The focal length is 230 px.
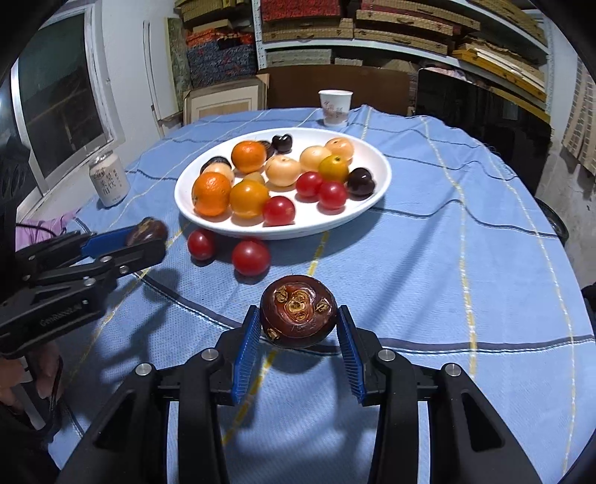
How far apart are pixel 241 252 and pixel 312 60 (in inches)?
55.07

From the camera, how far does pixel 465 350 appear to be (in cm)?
12.6

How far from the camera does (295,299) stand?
0.375 ft

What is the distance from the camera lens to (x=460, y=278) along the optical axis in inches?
6.72

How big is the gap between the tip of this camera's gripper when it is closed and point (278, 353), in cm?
3.5

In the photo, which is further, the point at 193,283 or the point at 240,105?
the point at 240,105

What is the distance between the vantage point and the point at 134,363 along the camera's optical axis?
0.428 feet

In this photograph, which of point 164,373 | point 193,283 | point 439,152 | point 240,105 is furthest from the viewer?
point 240,105

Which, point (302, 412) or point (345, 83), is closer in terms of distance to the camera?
point (302, 412)

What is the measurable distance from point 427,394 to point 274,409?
9.1 centimetres

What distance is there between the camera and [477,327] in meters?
0.136

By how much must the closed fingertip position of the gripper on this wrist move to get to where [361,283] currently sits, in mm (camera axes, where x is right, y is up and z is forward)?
(48, 13, 48)

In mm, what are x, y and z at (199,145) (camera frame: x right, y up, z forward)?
(-221, 241, 434)

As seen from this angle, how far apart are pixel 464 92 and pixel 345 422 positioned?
3.419 m

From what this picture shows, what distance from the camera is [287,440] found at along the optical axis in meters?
0.099

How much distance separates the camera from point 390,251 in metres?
0.198

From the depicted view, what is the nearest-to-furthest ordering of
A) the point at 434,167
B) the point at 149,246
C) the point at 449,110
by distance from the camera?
the point at 149,246 → the point at 434,167 → the point at 449,110

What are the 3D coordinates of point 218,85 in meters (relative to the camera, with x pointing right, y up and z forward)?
(-0.536, 1.113, 1.148)

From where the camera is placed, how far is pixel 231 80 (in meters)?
1.171

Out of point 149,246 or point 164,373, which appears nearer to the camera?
point 164,373

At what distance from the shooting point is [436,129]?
0.455m

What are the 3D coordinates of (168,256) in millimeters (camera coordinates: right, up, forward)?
(-135, -2, 210)

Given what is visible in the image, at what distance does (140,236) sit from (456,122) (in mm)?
3376

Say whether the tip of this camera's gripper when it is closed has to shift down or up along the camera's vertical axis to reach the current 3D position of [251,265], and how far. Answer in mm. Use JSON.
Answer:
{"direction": "up", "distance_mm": 28}

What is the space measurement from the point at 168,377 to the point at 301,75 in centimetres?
145.2

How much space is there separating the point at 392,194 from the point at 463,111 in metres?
3.104

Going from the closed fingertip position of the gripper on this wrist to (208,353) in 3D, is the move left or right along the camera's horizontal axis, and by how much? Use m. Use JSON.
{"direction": "left", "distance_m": 0.035}
